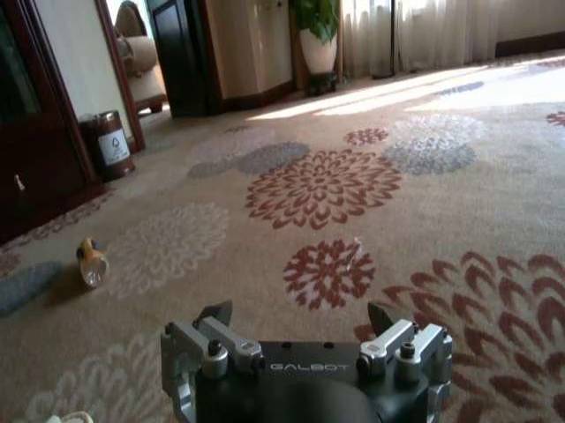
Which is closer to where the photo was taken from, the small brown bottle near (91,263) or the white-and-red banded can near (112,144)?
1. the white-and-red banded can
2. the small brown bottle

2.

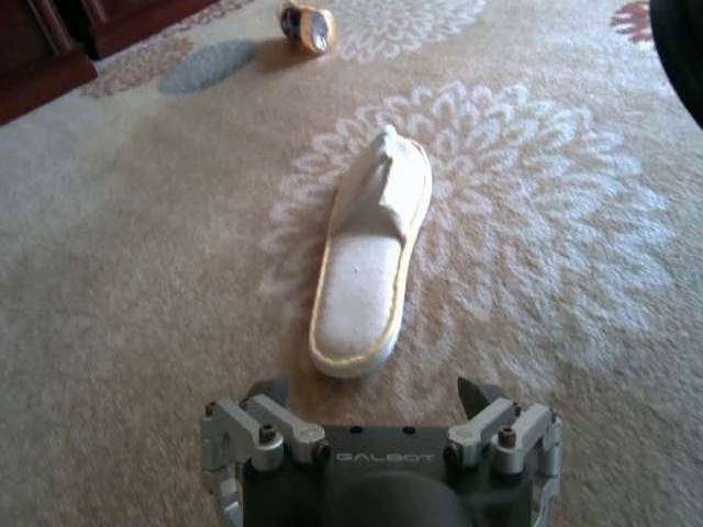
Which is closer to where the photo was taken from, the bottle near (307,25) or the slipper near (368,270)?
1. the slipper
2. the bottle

1.

